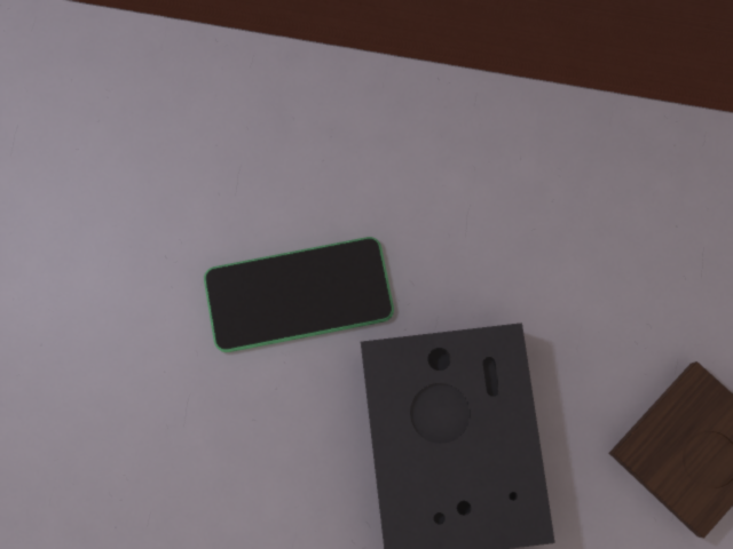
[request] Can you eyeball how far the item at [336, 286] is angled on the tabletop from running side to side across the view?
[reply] around 11 deg
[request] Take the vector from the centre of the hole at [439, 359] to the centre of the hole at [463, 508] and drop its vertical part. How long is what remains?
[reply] around 0.120 m
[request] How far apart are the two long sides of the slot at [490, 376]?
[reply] around 0.010 m
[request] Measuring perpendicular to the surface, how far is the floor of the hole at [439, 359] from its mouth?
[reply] around 0.013 m
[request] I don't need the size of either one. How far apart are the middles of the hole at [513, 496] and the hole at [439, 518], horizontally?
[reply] around 0.061 m
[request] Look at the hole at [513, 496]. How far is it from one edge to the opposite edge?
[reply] around 0.007 m
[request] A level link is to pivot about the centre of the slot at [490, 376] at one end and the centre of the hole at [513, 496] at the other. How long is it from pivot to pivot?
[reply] around 0.096 m
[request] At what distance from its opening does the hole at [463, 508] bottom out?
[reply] around 0.012 m
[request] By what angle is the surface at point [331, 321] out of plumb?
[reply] around 90 deg
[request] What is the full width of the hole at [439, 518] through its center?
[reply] around 0.009 m
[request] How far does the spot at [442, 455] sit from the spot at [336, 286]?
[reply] around 0.173 m
